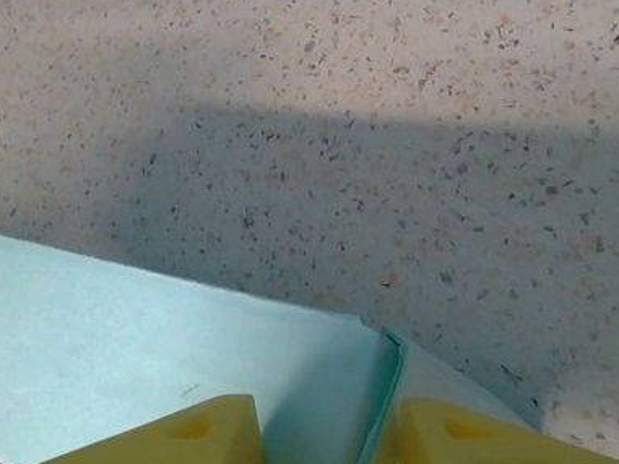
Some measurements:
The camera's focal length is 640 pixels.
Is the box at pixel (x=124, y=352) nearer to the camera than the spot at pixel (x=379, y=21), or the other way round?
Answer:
box at pixel (x=124, y=352)
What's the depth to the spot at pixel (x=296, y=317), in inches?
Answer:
3.9
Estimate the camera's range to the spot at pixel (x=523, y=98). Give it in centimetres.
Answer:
19.7
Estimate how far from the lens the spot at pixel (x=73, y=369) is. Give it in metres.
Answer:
0.121
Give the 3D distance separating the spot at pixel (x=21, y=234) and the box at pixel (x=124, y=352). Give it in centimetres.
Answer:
22.5
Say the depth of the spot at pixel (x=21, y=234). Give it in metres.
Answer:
0.314
